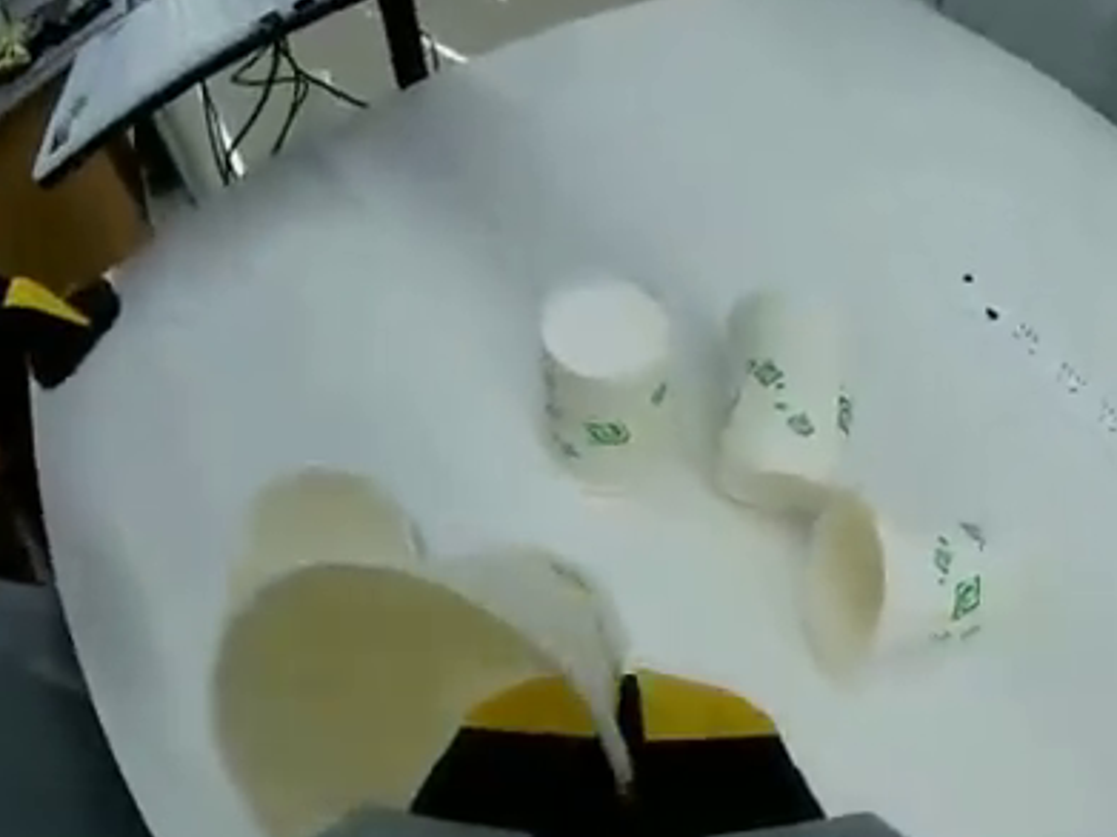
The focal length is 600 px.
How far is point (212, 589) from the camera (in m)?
0.25
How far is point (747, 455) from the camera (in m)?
0.24
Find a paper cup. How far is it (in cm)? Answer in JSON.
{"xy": [604, 332], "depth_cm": 23.5}
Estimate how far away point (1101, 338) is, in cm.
35.3
